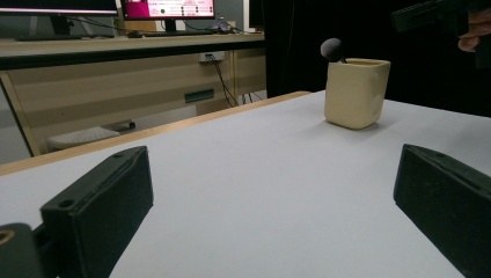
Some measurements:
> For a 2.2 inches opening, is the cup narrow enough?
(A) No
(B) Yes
A
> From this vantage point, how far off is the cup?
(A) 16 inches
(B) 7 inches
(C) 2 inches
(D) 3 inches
A
